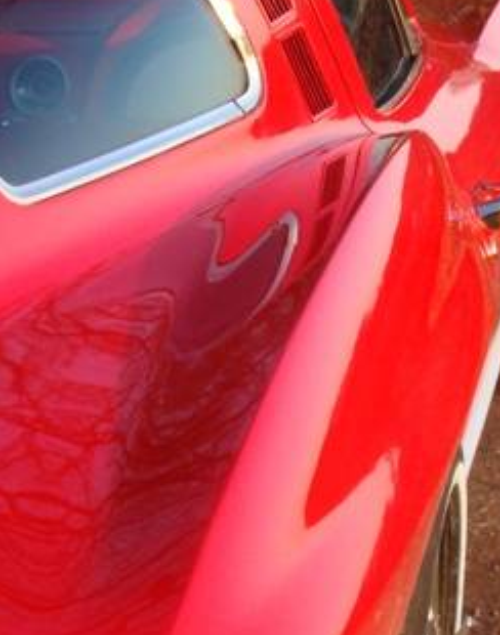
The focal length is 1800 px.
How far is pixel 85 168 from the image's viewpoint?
2.73 m

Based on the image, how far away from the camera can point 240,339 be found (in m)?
2.37

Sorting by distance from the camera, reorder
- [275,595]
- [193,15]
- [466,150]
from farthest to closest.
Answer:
[466,150] → [193,15] → [275,595]

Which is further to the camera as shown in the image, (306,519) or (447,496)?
(447,496)

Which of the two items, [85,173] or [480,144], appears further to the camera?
[480,144]

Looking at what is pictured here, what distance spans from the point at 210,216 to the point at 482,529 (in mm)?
1451

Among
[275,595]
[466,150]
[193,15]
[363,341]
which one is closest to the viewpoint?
[275,595]

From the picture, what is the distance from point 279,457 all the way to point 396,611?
0.79 feet

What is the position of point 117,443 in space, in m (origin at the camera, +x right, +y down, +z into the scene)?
(-0.16, 0.15, 2.20)

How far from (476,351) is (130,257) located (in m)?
0.61

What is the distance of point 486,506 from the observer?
4.03 metres

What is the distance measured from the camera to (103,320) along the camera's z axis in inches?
97.3

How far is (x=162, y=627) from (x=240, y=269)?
77 centimetres

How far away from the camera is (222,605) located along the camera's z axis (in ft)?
6.36

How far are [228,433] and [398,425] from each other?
306 mm

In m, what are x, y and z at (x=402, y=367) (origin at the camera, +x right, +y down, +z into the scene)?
(0.21, 0.07, 2.47)

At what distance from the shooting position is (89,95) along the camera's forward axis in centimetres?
288

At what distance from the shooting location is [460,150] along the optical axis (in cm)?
363

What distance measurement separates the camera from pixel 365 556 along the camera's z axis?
211 cm

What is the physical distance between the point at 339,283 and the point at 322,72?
85 centimetres

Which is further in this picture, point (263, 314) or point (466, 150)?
point (466, 150)

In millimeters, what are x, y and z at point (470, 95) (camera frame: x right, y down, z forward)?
(480, -485, 3965)

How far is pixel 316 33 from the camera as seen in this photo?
326 cm
